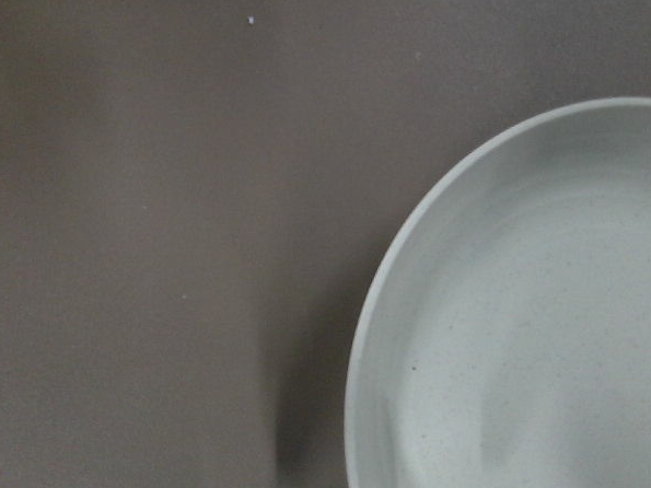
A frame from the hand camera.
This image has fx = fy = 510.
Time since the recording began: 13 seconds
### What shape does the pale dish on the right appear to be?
Round

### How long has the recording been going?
13 seconds

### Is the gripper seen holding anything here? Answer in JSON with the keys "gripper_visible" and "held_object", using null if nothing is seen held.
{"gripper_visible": false, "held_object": null}

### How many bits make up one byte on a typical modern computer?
Eight bits

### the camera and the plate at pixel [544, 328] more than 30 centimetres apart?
no

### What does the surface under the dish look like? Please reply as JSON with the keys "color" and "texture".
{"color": "grayish brown", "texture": "mostly smooth and plain"}

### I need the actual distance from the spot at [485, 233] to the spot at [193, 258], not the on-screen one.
Roughly 9.8 centimetres in a straight line.

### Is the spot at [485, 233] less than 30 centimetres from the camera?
yes

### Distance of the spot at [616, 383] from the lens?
17.6 centimetres or so.

